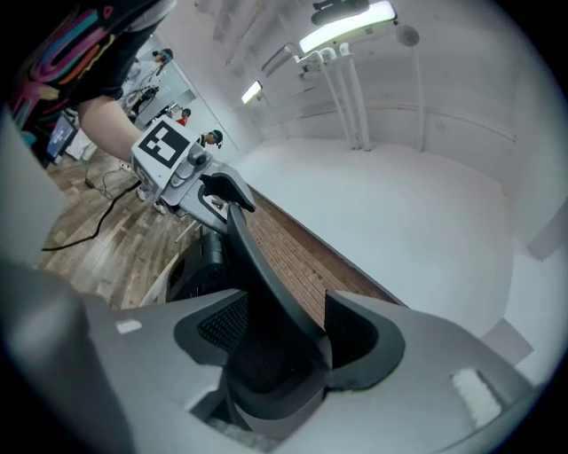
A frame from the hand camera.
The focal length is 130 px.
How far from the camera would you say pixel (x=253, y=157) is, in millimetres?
3665mm.
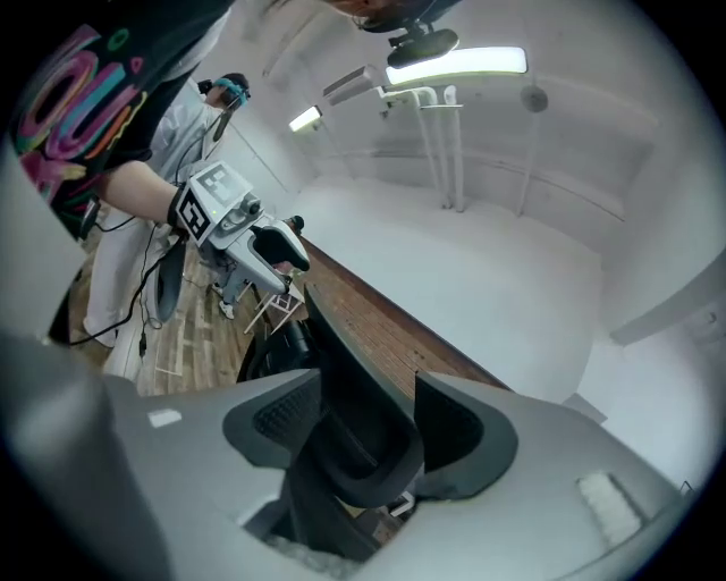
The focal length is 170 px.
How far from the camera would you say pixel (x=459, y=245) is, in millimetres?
1645mm.
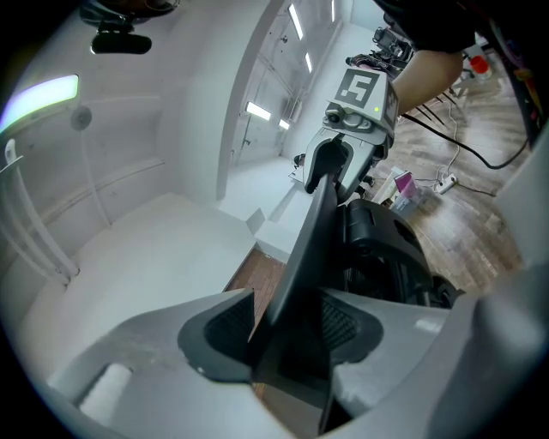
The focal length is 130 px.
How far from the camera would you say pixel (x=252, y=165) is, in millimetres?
3716mm.
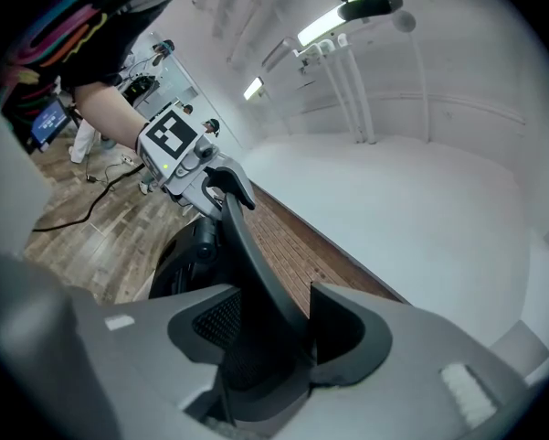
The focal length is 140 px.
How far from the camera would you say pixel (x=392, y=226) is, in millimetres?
821mm.
